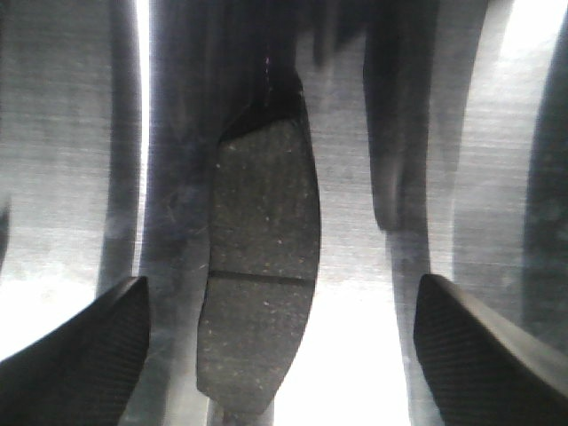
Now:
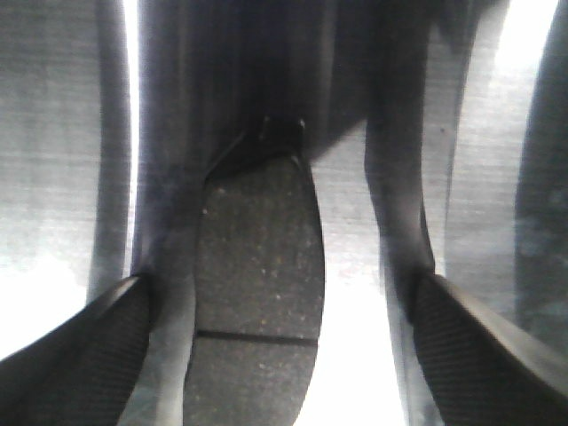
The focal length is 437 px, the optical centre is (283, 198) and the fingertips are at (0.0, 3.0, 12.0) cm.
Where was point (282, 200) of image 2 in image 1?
[283, 156]
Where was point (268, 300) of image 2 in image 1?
[271, 244]
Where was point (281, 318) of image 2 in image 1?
[282, 261]
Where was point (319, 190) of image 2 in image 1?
[316, 152]
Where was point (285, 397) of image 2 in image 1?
[286, 332]
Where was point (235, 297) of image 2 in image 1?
[243, 242]
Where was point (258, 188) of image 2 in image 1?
[263, 146]
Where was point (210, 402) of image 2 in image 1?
[221, 336]
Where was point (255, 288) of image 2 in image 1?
[260, 234]
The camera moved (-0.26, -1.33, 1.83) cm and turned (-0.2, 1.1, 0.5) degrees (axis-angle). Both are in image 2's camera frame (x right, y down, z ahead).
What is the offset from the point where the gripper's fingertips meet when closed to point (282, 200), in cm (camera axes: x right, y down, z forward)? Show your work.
In image 1: (283, 156)
Lens distortion: small
With the camera's turn undone = (283, 156) rotated by (0.2, -1.1, -0.5) degrees = (274, 154)
Disparity in y = 154 − 200 = -46 px
Pixels from centre = 154 − 198 = -44 px
Depth = (focal length × move down − pixels from centre × move ahead) / disparity = (437 × (-1.33) − (-44) × 1.83) / (-46) = (-581.21 − (-80.52)) / (-46) = -500.69 / (-46) = 10.9 cm
Right of the camera = (x − centre x) × depth / focal length = (282 − 283) × 10.9 / 437 = 0.0 cm
Down from the camera = (y − centre y) × depth / focal length = (200 − 198) × 10.9 / 437 = 0.0 cm
From the fingertips = (right, down, depth) − fingertips = (0.0, 0.0, 10.9) − (0.0, 3.0, 12.0) = (0.0, -3.0, -1.1) cm
If I closed now, would that point be between the fingertips? no
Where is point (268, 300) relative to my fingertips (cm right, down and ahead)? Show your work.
In image 1: (271, 244)
Lens distortion: small
With the camera's turn undone = (271, 244) rotated by (0.2, -1.1, -0.5) degrees = (263, 243)
Disparity in y = 243 − 300 = -57 px
Pixels from centre = 243 − 198 = 45 px
Depth = (focal length × move down − pixels from centre × move ahead) / disparity = (437 × (-1.33) − 45 × 1.83) / (-57) = (-581.21 − 82.35) / (-57) = -663.56 / (-57) = 11.6 cm
Right of the camera = (x − centre x) × depth / focal length = (268 − 283) × 11.6 / 437 = -0.4 cm
Down from the camera = (y − centre y) × depth / focal length = (300 − 198) × 11.6 / 437 = 2.7 cm
From the fingertips = (right, down, depth) − fingertips = (-0.4, 2.7, 11.6) − (0.0, 3.0, 12.0) = (-0.4, -0.3, -0.4) cm
If I closed now, would that point be between the fingertips? yes
